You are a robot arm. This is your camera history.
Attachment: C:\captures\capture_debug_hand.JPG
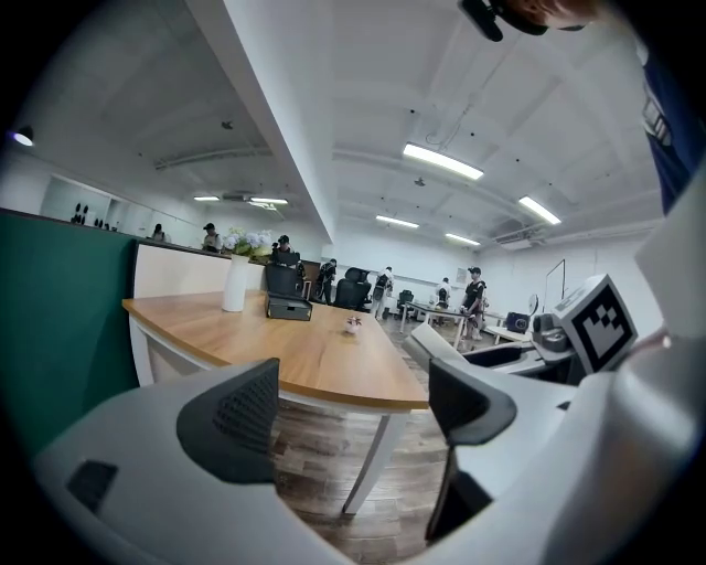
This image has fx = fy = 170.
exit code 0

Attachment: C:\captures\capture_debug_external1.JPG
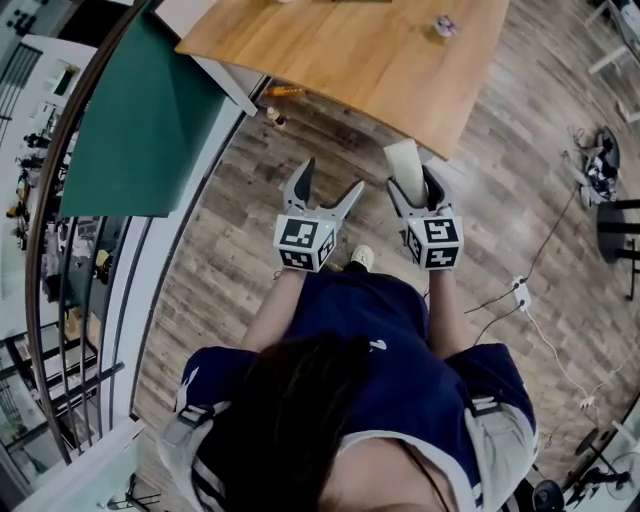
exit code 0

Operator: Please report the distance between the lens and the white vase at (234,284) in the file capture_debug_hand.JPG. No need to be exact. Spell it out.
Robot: Two feet
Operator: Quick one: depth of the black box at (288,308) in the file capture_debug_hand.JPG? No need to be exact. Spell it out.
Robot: Two feet
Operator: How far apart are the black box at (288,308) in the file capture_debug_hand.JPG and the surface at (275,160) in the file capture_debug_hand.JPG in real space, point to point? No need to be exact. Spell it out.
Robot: Thirteen feet
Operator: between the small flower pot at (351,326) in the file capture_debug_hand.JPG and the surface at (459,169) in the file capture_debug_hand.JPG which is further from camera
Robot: The surface at (459,169) in the file capture_debug_hand.JPG
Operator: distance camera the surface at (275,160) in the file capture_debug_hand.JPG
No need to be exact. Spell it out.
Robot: Ten feet
